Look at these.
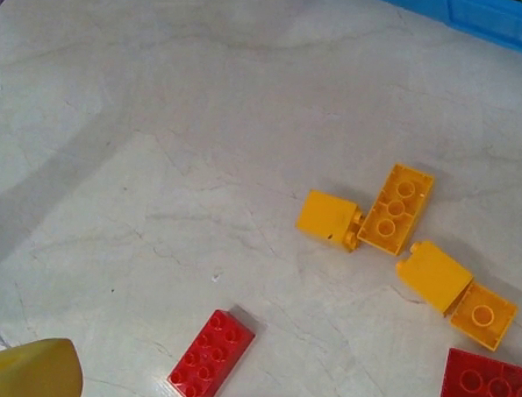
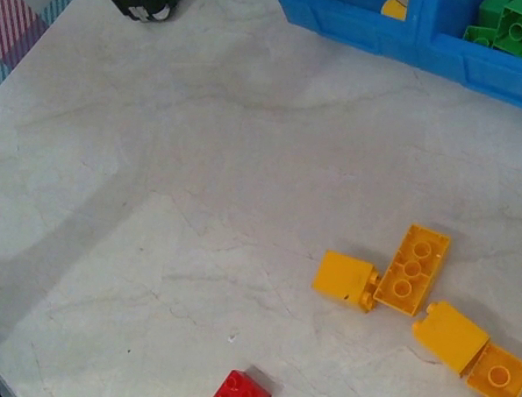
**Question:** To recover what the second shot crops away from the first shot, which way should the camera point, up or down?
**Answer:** down

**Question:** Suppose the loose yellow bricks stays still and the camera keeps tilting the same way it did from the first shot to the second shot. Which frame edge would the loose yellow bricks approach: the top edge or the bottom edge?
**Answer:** the bottom edge

